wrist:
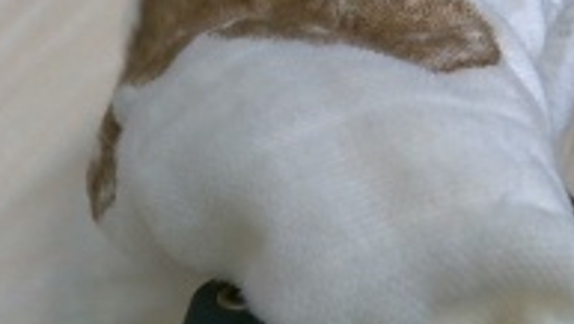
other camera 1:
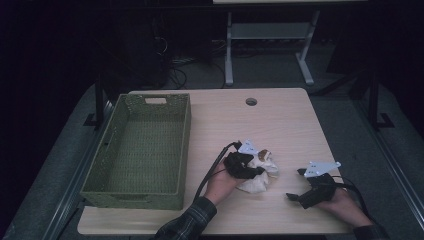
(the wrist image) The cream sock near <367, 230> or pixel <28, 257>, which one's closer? The cream sock near <367, 230>.
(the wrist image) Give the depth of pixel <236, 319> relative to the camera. 7.8 cm.
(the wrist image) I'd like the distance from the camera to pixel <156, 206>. 8.9 cm.
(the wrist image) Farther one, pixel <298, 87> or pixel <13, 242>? Pixel <13, 242>.
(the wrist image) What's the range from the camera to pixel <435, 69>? 8.2 cm.
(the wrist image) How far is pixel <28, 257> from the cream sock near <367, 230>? 11.0 cm.
